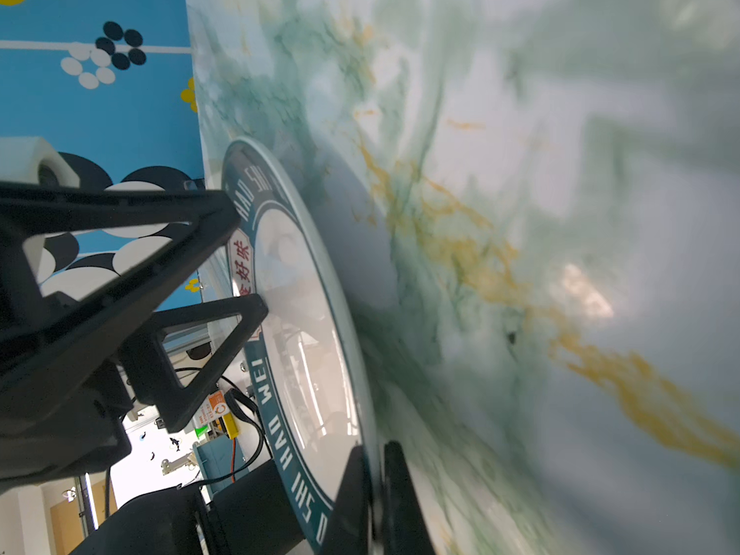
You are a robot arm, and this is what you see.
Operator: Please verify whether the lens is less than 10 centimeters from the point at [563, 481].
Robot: Yes.
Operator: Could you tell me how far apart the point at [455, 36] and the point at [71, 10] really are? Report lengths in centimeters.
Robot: 30.9 centimeters.
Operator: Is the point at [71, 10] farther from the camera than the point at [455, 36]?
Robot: Yes.
